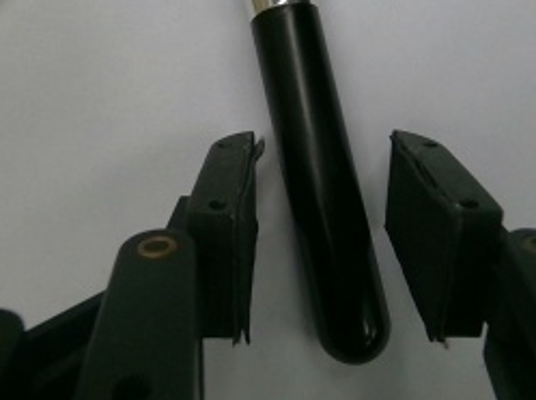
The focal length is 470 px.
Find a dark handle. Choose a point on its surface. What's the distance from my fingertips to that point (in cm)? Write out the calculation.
Where the fingertips would meet: at (318, 171), depth ≈ 11.2 cm
Dark handle: at (317, 168), depth ≈ 8.7 cm
Ahead = object depth - fingertip depth = 8.7 - 11.2 = -2.5 cm
Right of the fingertips ≈ -0.3 cm
Down from the fingertips ≈ -0.2 cm
Straight-line distance = √(ahead² + right² + down²) = √((-2.5)² + (-0.3)² + (-0.2)²) = 2.5 cm
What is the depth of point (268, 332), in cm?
10.8
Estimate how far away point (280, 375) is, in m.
0.11
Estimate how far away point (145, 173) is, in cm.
11.4
